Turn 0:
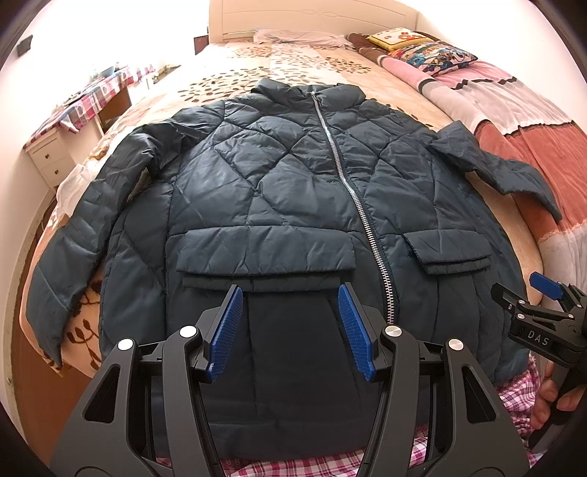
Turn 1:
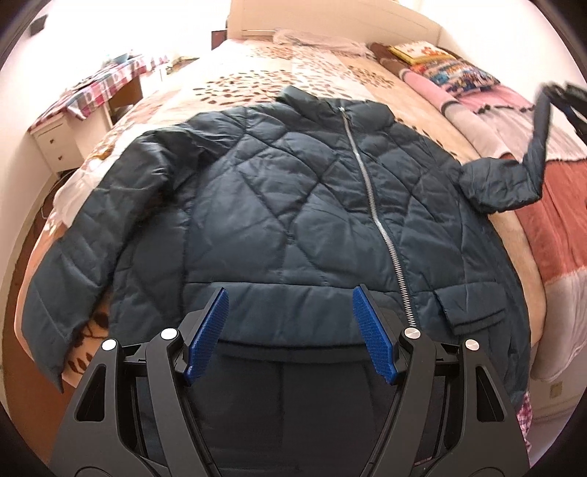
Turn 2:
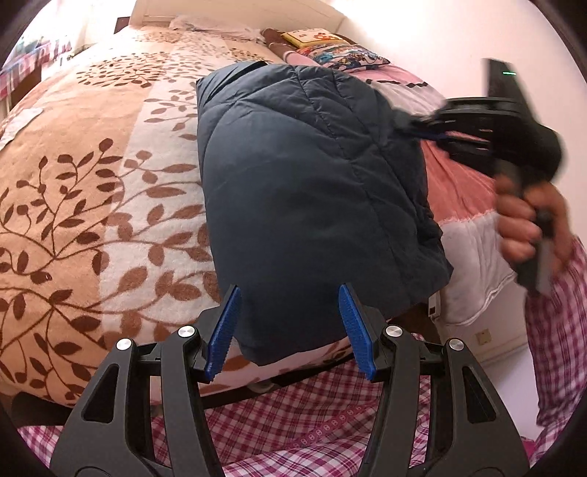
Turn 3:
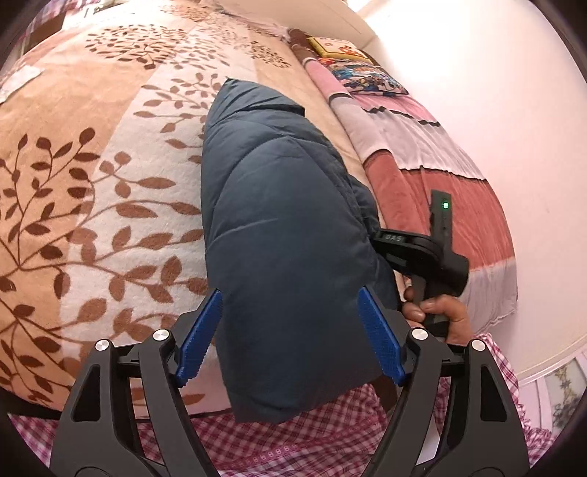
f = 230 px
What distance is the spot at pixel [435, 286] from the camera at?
20.3cm
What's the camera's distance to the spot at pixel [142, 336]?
14.0cm
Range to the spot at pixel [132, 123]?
21.1cm
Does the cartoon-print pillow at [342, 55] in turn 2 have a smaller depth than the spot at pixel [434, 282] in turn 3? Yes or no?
no
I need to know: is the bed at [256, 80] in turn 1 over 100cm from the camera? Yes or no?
no
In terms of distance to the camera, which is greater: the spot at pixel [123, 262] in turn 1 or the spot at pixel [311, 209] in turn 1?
the spot at pixel [311, 209] in turn 1
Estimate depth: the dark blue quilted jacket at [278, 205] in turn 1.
22.1cm
